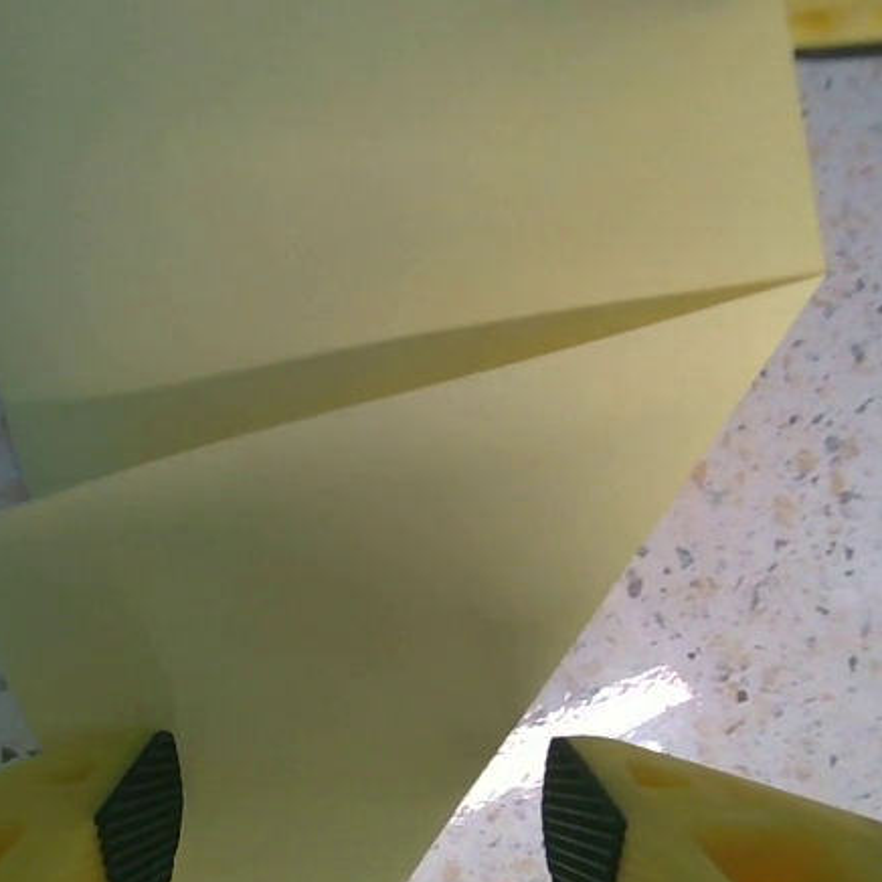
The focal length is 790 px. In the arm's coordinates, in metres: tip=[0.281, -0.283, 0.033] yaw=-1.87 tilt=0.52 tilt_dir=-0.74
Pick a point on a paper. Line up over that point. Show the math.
Paper: at (423, 278)
Spot straight below the gripper: (330, 726)
Offset right in the picture: about 0.014 m
Offset up in the picture: about 0.064 m
Picture right, in the arm's axes = (cos(yaw), sin(yaw)) = (cos(-1.87), sin(-1.87)) = (-0.295, -0.956)
Picture up, in the arm's axes = (-sin(yaw), cos(yaw)) = (0.956, -0.295)
Move = offset right * picture right + offset up * picture up = 0.014 * (-0.295, -0.956) + 0.064 * (0.956, -0.295) = (0.057, -0.032) m
Goal = tip + move = (0.281, -0.283) + (0.057, -0.032) = (0.338, -0.315) m
Length of the move = sqrt(0.057^2 + (-0.032)^2) = 0.065 m
Lined up already (within 0.02 m)? 0.065 >= 0.02, so no
